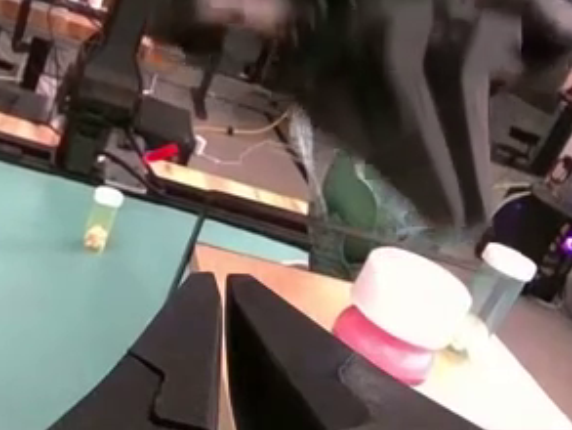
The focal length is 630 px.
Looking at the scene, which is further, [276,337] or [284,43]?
[284,43]

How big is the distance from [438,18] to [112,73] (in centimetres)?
48.1

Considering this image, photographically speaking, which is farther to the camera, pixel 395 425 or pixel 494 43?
pixel 494 43

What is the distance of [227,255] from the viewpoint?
37.0 centimetres

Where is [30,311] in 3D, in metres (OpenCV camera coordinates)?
(-0.199, 0.076, 0.473)

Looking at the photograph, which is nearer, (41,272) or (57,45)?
(41,272)

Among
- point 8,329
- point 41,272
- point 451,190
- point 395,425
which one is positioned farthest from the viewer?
point 41,272

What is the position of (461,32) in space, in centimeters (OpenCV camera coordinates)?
(6.1, -6.5, 23.9)

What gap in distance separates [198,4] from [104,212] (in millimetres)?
429

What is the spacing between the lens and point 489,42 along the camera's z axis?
0.241m

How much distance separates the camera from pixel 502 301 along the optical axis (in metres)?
0.371

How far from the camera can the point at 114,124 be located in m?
0.698

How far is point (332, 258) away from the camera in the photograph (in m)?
0.519

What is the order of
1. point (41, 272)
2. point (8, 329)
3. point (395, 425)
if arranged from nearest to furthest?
point (395, 425)
point (8, 329)
point (41, 272)

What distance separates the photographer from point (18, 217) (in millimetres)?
590

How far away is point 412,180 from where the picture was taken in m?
0.220

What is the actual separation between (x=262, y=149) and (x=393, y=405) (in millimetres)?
3822

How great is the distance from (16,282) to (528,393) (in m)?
0.373

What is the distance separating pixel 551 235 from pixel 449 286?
3.651m

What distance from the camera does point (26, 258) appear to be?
53.4 centimetres

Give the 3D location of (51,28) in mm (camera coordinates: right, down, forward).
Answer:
(-581, -466, 1509)

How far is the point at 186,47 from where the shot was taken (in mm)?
206
